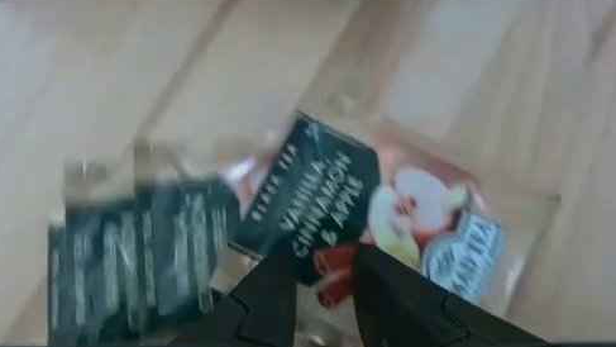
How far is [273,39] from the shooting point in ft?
0.469

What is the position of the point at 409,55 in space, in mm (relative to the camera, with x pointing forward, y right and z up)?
(134, 32, 38)

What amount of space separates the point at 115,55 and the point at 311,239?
0.109 m

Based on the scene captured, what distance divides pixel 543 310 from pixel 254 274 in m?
0.080

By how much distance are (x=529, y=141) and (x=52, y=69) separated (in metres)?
0.175

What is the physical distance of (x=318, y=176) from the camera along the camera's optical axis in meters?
0.110

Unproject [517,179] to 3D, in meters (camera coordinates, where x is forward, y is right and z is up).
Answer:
(0.120, 0.059, -0.002)

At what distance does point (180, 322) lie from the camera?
0.105m

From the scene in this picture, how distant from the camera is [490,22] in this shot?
132 millimetres

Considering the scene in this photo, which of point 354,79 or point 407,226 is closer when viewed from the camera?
point 407,226

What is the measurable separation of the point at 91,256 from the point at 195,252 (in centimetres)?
3.1

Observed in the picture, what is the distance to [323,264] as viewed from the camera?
0.105m

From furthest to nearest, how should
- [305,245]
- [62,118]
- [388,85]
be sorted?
[62,118] > [388,85] > [305,245]

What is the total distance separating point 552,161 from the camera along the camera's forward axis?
11.9cm

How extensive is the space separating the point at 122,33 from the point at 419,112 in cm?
11.6

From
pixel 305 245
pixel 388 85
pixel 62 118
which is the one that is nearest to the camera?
pixel 305 245

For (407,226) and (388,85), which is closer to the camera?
(407,226)

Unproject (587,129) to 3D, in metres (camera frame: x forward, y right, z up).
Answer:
(0.119, 0.078, 0.012)

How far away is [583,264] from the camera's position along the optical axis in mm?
112

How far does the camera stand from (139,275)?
0.354 ft

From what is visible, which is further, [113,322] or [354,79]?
[354,79]

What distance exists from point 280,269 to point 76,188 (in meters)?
0.099

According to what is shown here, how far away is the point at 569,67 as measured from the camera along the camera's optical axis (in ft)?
0.407
